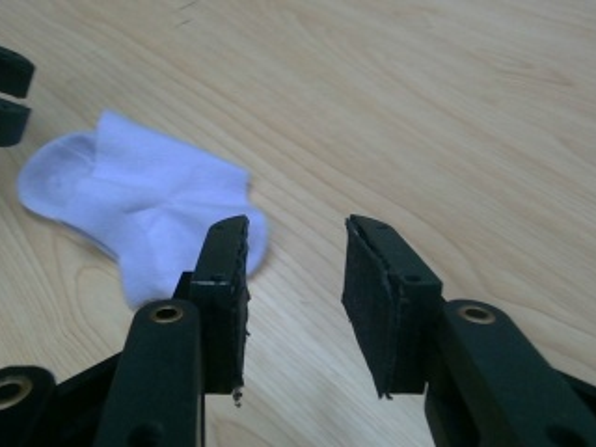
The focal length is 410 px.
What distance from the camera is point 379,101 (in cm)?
25.4

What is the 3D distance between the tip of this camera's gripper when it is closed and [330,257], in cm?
8.1

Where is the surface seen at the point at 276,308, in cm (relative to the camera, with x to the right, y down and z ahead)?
(-1.0, 3.7, 17.7)

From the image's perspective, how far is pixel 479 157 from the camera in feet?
0.747

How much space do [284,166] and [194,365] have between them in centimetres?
17.5

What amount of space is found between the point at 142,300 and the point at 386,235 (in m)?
0.121

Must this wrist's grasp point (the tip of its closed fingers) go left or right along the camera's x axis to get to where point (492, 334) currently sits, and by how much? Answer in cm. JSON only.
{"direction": "right", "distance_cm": 3.2}

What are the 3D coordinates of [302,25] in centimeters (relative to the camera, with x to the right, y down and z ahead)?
(0.3, -15.0, 30.6)

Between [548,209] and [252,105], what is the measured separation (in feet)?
0.565

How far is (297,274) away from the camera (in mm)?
187

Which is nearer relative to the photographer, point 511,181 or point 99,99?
point 511,181

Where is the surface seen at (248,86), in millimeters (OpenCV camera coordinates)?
(-33, -90, 265)

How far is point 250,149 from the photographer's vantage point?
0.761ft

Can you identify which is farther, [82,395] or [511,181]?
[511,181]

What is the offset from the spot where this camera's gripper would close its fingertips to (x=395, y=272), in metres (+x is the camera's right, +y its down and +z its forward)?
(0.019, 0.003, -0.034)

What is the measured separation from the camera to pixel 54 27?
314mm

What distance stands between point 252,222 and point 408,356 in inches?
4.79

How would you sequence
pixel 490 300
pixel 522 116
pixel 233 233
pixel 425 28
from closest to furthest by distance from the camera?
pixel 233 233, pixel 490 300, pixel 522 116, pixel 425 28

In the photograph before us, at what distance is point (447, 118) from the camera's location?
246 millimetres

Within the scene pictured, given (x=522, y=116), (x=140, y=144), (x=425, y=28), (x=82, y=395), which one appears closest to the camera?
(x=82, y=395)

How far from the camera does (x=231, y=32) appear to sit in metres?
0.301

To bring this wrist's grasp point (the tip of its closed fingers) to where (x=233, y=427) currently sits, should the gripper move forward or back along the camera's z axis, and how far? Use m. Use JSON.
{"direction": "forward", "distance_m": 0.037}

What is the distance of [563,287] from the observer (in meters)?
0.184

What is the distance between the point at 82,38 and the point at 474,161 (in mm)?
296

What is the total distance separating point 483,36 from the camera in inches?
11.52

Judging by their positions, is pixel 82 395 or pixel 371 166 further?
pixel 371 166
